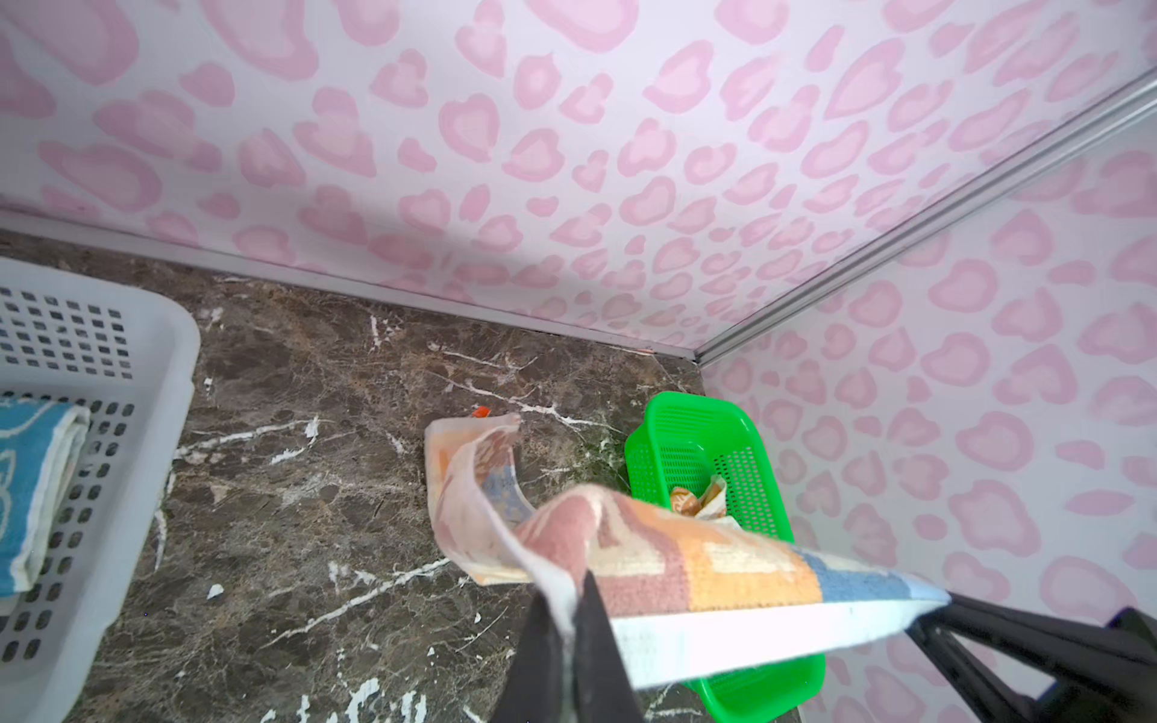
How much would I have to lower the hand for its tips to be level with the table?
The drop is 37.9 centimetres.
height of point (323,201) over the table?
It's 9.5 centimetres up.
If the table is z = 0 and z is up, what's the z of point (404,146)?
It's 18.9 centimetres up.
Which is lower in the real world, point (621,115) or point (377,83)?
It's point (377,83).
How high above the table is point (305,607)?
Its height is 0.0 centimetres.
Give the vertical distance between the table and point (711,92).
Its height is 36.6 centimetres.
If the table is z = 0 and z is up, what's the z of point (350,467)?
It's 0.0 centimetres up.
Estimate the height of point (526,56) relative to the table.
Its height is 30.8 centimetres.
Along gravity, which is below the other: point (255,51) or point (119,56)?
Point (119,56) is lower.
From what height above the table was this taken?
It's 46.9 centimetres up.
